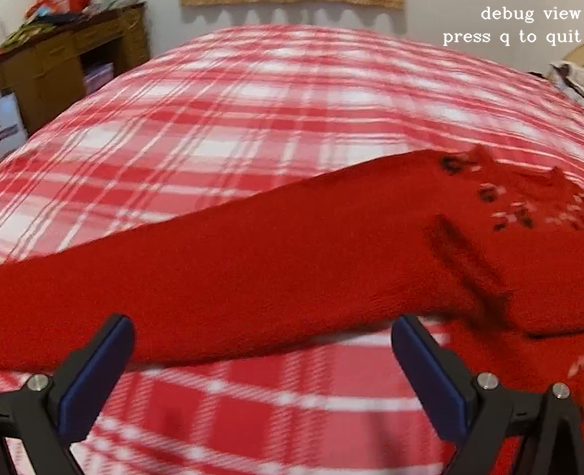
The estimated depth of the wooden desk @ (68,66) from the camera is 113.6 centimeters.
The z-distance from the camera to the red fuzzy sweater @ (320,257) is 21.4 centimeters.
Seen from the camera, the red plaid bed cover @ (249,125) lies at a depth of 36.8 centimeters.
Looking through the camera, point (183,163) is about 30.7 centimeters away.
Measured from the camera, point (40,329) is 15.2 centimeters away.
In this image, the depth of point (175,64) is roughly 58.9 centimeters.
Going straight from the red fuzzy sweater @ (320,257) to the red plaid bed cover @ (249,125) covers 23.0 centimeters.
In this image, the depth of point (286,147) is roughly 33.4 centimeters.
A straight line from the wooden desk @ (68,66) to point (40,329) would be 173.4 centimeters long.
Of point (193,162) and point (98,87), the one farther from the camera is point (98,87).
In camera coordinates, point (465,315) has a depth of 17.5 centimeters.
